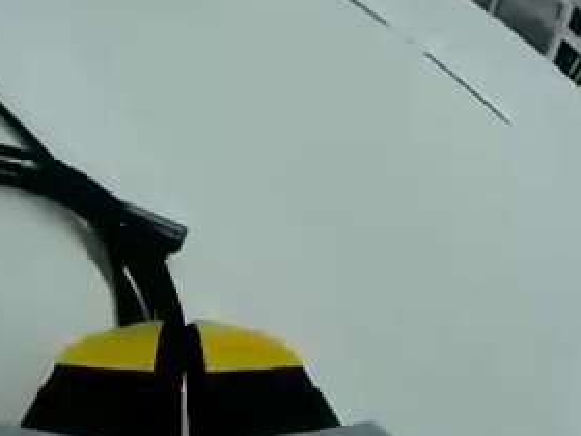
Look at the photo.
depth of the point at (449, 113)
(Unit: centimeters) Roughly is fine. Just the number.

37

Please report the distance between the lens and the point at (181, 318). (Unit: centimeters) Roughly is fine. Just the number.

15

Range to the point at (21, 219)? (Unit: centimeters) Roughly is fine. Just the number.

14

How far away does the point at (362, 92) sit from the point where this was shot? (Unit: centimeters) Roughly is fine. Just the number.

32

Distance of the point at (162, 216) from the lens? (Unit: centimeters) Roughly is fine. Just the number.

17

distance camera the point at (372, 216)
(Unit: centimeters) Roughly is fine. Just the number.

23

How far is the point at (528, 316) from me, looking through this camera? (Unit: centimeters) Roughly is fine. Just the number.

23

